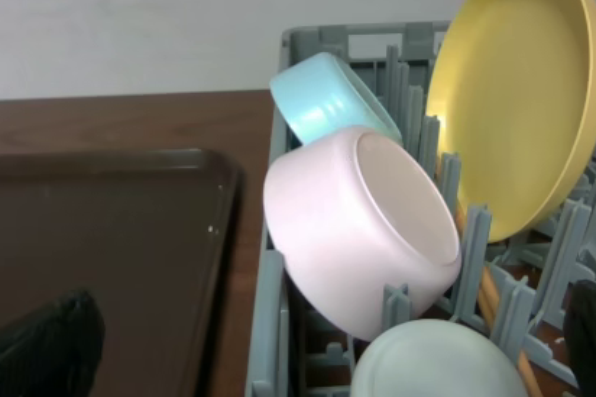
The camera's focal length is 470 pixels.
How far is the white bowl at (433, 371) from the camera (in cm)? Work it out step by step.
Physical span ≈ 5.3 cm
Edges: (356, 368), (515, 368)
Span in pixels = 515 - 356 = 159 px
Distance = focal length · physical span / span in pixels = 470 · 5.3 / 159 = 15.7 cm
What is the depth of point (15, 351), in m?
0.069
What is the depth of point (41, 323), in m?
0.076
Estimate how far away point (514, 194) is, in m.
0.292
